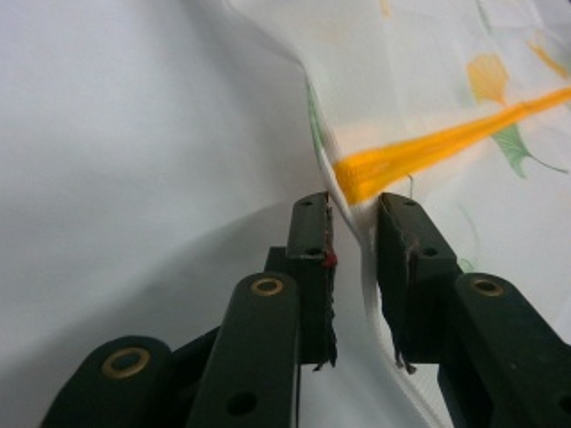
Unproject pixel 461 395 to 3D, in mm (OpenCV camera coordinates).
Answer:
(30, 31, 64)

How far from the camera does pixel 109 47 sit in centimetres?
13.1

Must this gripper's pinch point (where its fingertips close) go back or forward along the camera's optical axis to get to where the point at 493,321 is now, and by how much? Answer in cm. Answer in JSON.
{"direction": "back", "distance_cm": 5.2}

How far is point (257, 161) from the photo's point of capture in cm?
13.6

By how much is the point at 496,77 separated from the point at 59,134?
26.9 centimetres

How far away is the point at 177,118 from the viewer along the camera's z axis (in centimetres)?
13.0

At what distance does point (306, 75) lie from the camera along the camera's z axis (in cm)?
16.3

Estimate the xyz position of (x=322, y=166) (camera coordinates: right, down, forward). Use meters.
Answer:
(0.013, -0.017, 0.139)

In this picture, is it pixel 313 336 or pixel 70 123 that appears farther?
pixel 70 123

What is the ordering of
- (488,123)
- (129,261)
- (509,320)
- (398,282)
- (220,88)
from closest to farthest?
(509,320) < (398,282) < (129,261) < (220,88) < (488,123)

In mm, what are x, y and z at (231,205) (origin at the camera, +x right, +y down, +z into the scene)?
(-17, -3, 124)

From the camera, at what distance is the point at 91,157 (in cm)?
11.2

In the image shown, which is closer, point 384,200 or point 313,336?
point 313,336

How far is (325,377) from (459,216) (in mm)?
115

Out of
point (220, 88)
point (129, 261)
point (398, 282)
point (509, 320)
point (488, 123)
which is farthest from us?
point (488, 123)

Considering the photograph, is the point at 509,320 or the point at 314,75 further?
the point at 314,75

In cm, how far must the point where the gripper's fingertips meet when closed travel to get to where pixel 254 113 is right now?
6.1

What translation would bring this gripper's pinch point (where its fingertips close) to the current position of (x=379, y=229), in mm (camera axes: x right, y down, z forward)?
(7, 2, -5)

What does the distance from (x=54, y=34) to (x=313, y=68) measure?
93 millimetres

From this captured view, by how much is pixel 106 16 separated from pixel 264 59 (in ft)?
0.19

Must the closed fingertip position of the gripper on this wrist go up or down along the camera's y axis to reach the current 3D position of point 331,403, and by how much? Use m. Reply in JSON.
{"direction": "down", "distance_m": 0.051}

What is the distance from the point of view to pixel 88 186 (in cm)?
10.8

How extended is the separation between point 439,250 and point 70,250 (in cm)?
8.7

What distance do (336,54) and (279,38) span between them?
31 mm

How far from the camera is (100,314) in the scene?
0.10m

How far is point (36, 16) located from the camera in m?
0.12

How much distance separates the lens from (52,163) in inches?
4.22
